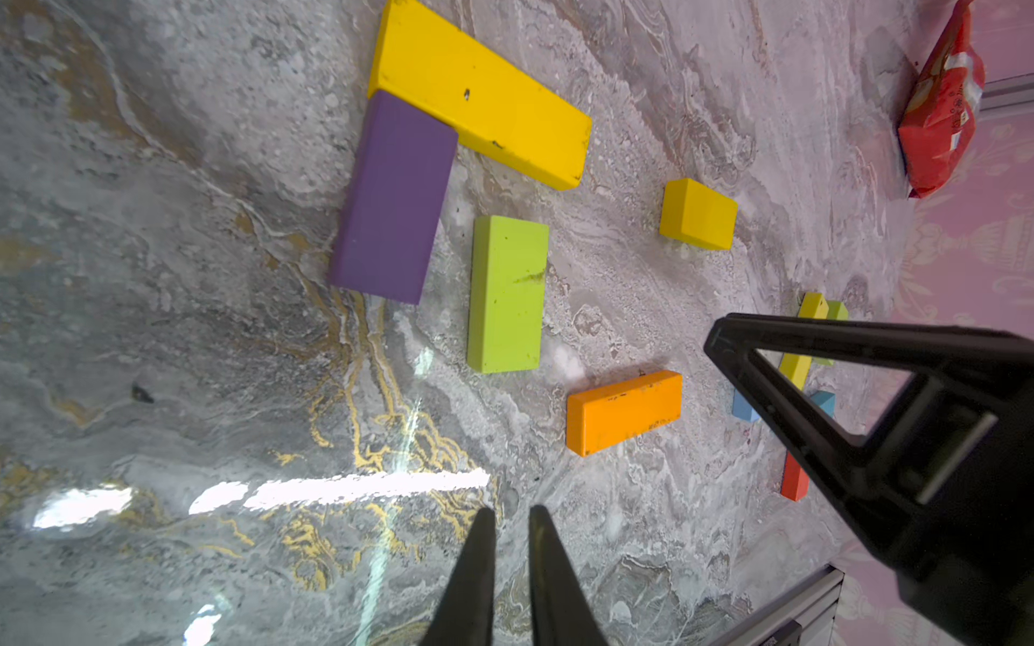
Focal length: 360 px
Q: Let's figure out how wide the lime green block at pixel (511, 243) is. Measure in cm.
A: I'd estimate 3.2 centimetres.
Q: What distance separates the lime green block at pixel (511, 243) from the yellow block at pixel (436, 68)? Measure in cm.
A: Looks like 6.2 centimetres.
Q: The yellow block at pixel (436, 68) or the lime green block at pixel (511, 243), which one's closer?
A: The yellow block is closest.
